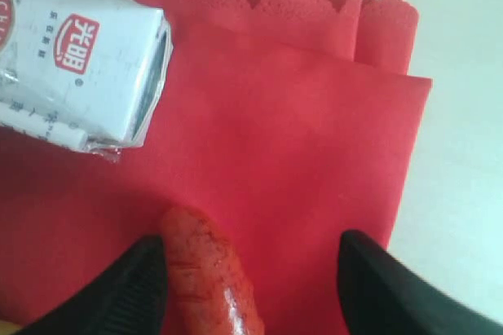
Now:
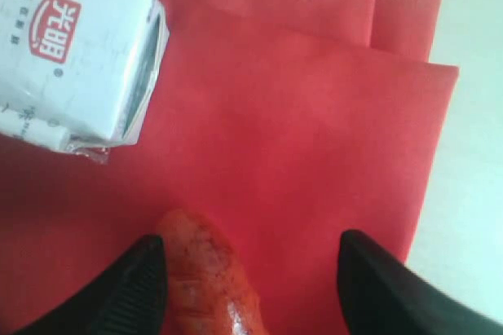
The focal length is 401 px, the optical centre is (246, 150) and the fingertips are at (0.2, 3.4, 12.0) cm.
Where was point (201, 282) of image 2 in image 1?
[201, 270]
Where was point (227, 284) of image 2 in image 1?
[224, 272]
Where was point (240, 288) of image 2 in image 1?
[236, 276]
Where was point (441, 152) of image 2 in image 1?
[418, 156]
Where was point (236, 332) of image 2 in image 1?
[232, 315]
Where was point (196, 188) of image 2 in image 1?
[197, 186]
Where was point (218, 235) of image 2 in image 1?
[216, 228]
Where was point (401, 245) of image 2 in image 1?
[381, 239]
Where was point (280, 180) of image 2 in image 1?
[273, 179]
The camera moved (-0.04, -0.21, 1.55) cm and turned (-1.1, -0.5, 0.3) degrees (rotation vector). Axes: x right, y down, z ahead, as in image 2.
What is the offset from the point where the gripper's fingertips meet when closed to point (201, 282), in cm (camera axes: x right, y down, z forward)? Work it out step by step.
Same point in image 1: (201, 270)
Lens distortion: small
Without the rotation = (201, 270) rotated by (1.1, 0.5, -0.3) degrees = (205, 262)
Disparity in y = 262 - 282 = -20 px
Pixels from centre = 262 - 150 = 112 px
Depth = (focal length * move down - pixels from centre * move ahead) / disparity = (401 * (-0.21) - 112 * 1.55) / (-20) = (-84.21 - 173.6) / (-20) = -257.81 / (-20) = 12.9 cm
Right of the camera = (x - centre x) * depth / focal length = (201 - 246) * 12.9 / 401 = -1.4 cm
Down from the camera = (y - centre y) * depth / focal length = (282 - 150) * 12.9 / 401 = 4.2 cm
Offset = (right, down, depth) - fingertips = (-1.4, 4.2, 12.9) - (0.2, 3.4, 12.0) = (-1.6, 0.8, 0.9) cm
Is that point where the fingertips would close? maybe
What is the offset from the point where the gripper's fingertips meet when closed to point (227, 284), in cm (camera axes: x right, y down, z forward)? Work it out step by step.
Same point in image 1: (224, 272)
Lens distortion: small
Without the rotation = (224, 272) rotated by (1.1, 0.5, -0.3) degrees = (228, 264)
Disparity in y = 264 - 284 = -20 px
Pixels from centre = 264 - 150 = 114 px
Depth = (focal length * move down - pixels from centre * move ahead) / disparity = (401 * (-0.21) - 114 * 1.55) / (-20) = (-84.21 - 176.7) / (-20) = -260.91 / (-20) = 13.0 cm
Right of the camera = (x - centre x) * depth / focal length = (227 - 246) * 13.0 / 401 = -0.6 cm
Down from the camera = (y - centre y) * depth / focal length = (284 - 150) * 13.0 / 401 = 4.3 cm
Offset = (right, down, depth) - fingertips = (-0.6, 4.3, 13.0) - (0.2, 3.4, 12.0) = (-0.8, 0.9, 1.0) cm
Is that point where the fingertips would close? maybe
